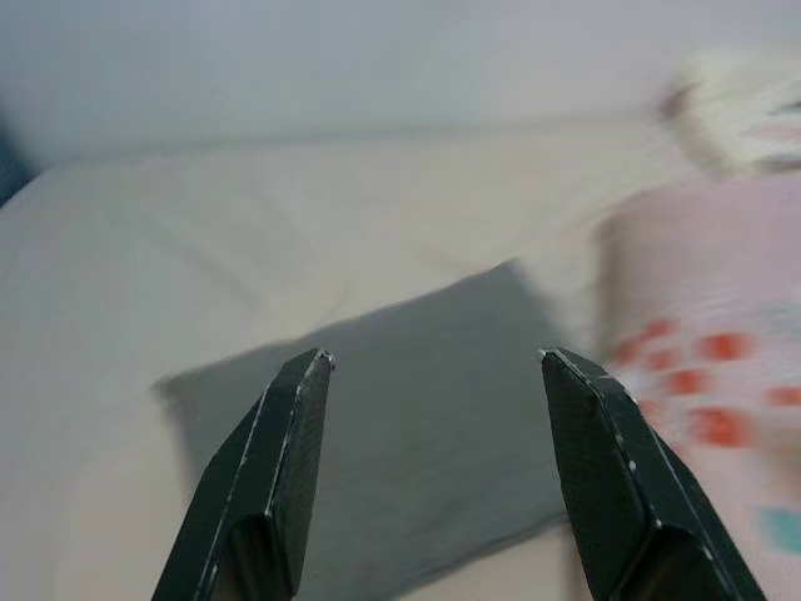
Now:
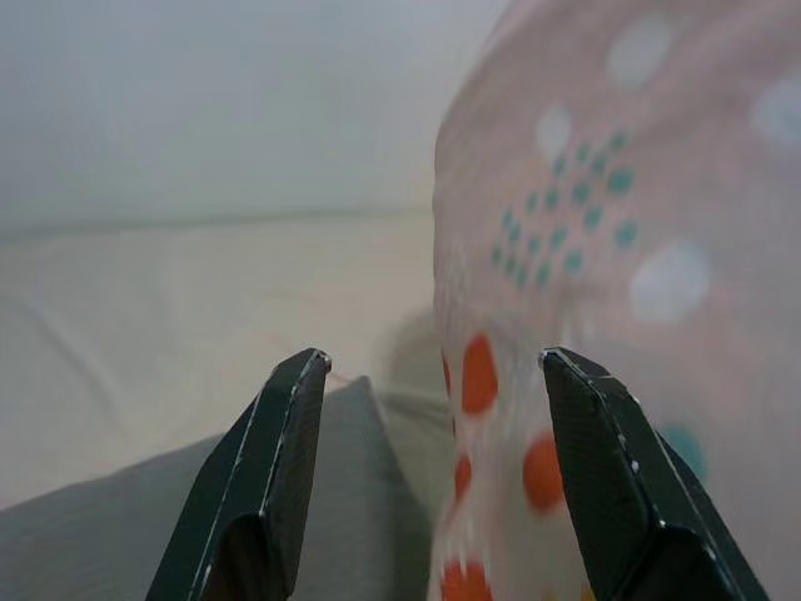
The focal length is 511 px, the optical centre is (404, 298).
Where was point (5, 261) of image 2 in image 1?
[128, 183]
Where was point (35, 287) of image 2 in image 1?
[162, 206]
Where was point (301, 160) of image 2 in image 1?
[406, 81]
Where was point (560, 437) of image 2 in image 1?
on the gripper
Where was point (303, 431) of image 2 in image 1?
on the gripper
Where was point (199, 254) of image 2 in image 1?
[313, 173]
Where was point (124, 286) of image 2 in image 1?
[247, 202]
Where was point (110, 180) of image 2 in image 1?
[223, 104]
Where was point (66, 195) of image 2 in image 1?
[180, 120]
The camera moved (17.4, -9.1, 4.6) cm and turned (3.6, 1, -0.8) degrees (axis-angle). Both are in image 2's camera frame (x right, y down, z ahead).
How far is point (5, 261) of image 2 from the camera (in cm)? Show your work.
Match in image 1: (128, 183)
Lens distortion: small
With the camera's turn undone = (128, 183) rotated by (-3.6, -1, 0.8) degrees = (121, 212)
Shift in x = 121 - 5 = 116 px
Pixels from centre = 121 - 404 = -283 px
Depth = (focal length × move right - pixels from centre × move ahead) / shift = (511 × 17.4 - (-283) × 4.6) / 116 = (8891.4 - (-1301.8)) / 116 = 10193.2 / 116 = 87.9 cm
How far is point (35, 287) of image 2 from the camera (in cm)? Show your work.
Match in image 1: (162, 206)
Lens distortion: small
With the camera's turn undone = (162, 206) rotated by (-3.6, -1, 0.8) degrees = (154, 235)
Shift in x = 154 - 35 = 119 px
Pixels from centre = 154 - 404 = -250 px
Depth = (focal length × move right - pixels from centre × move ahead) / shift = (511 × 17.4 - (-250) × 4.6) / 119 = (8891.4 - (-1150)) / 119 = 10041.4 / 119 = 84.4 cm
